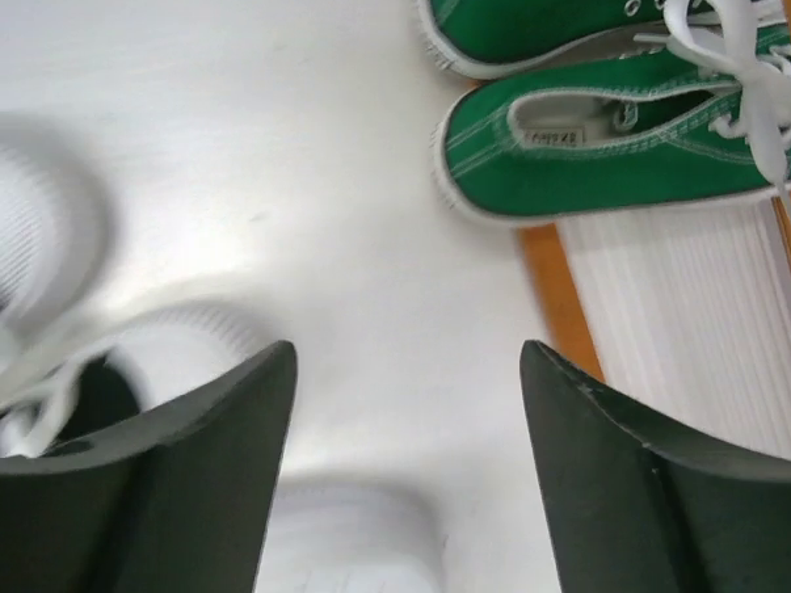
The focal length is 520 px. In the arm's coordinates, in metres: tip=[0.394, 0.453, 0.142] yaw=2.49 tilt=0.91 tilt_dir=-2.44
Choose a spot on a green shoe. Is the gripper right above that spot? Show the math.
Green shoe: pixel (493, 20)
Going straight down, the gripper lands at: (345, 323)
Gap right in the picture ≈ 0.046 m
Gap up in the picture ≈ 0.126 m
Picture right, in the arm's axes = (cos(yaw), sin(yaw)) = (cos(2.49), sin(2.49)) = (-0.795, 0.606)
Picture up, in the arm's axes = (-sin(yaw), cos(yaw)) = (-0.606, -0.795)
Move = gap right * picture right + gap up * picture up = 0.046 * (-0.795, 0.606) + 0.126 * (-0.606, -0.795) = (-0.113, -0.072) m
Target = tip + move = (0.394, 0.453) + (-0.113, -0.072) = (0.281, 0.381) m
Distance to move = sqrt((-0.113)^2 + (-0.072)^2) = 0.134 m
Lined up (within 0.02 m)? 0.134 >= 0.02, so no
